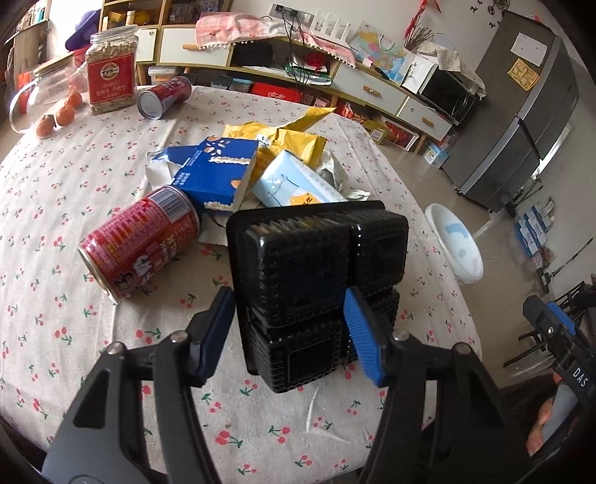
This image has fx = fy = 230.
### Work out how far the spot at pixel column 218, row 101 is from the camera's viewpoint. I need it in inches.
About 14.0in from the camera.

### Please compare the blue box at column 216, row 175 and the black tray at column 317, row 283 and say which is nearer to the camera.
It's the black tray.

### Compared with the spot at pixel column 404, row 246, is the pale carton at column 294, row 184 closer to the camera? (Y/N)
N

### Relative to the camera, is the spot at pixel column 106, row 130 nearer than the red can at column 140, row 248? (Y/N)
N

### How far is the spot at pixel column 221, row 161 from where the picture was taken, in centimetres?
The depth is 18.8cm.

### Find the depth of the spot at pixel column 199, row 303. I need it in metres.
0.160m or so.

